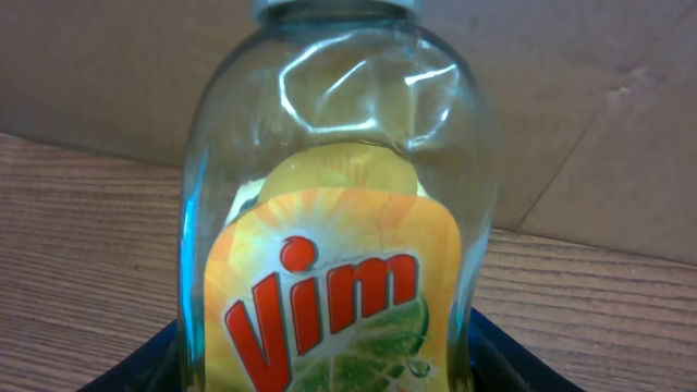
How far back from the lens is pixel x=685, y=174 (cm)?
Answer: 17.8 cm
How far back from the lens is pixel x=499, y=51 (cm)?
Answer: 15.5 cm
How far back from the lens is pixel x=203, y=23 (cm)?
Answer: 18.1 cm
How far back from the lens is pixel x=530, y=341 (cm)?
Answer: 19.6 cm
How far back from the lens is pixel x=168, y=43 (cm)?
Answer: 19.5 cm
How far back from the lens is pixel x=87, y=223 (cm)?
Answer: 24.1 cm
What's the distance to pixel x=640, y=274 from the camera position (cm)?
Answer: 22.2 cm
